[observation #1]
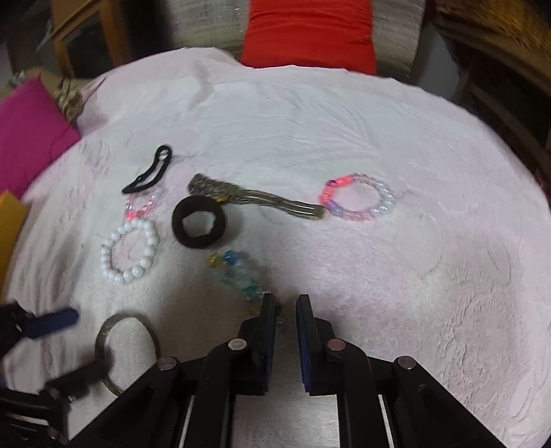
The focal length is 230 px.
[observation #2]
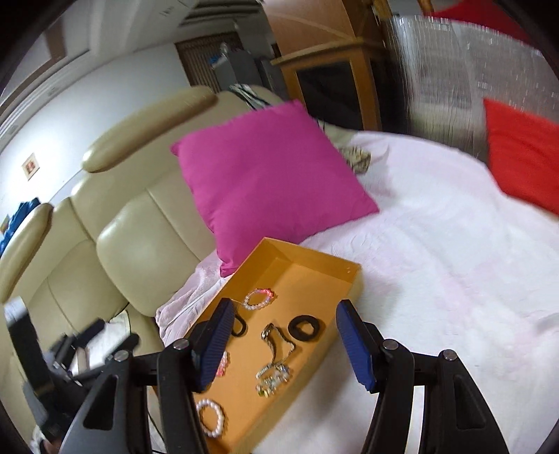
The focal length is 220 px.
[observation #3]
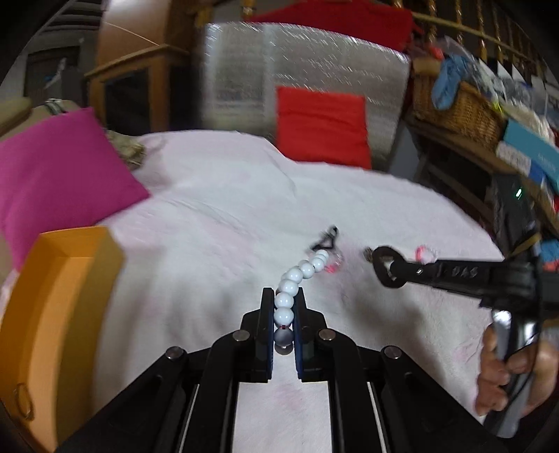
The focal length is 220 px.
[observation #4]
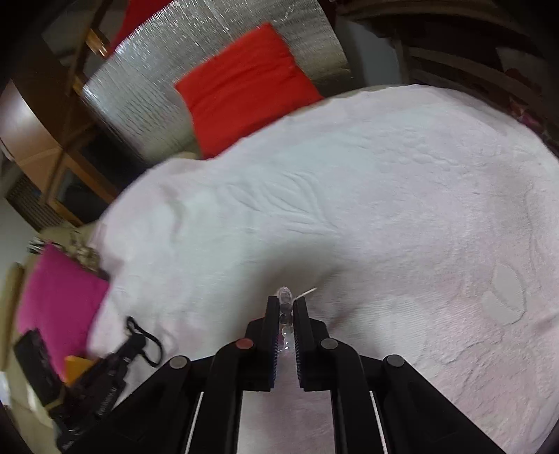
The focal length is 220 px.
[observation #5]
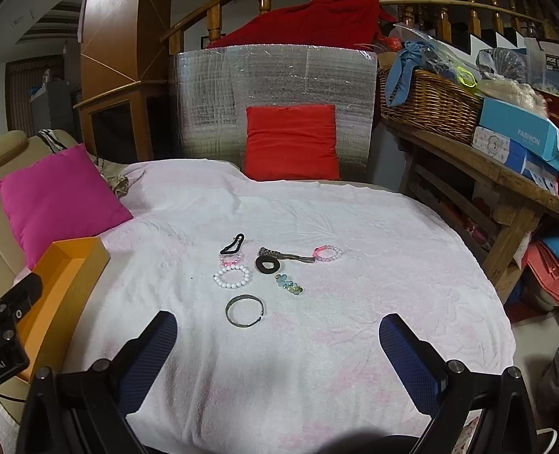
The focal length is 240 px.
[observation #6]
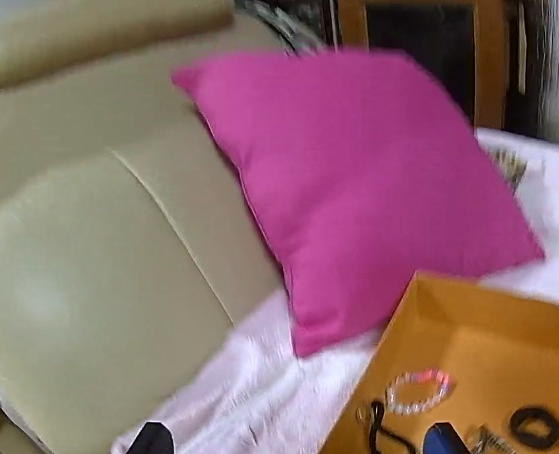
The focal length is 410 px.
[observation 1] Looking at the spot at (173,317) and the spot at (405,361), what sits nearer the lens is the spot at (405,361).
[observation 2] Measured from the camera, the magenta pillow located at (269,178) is forty-two centimetres away.
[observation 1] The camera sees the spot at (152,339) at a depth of twelve centimetres.
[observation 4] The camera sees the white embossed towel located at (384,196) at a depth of nineteen centimetres.
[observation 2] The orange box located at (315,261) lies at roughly thirty-seven centimetres from the camera.
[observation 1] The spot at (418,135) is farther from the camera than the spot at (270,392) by fourteen centimetres.
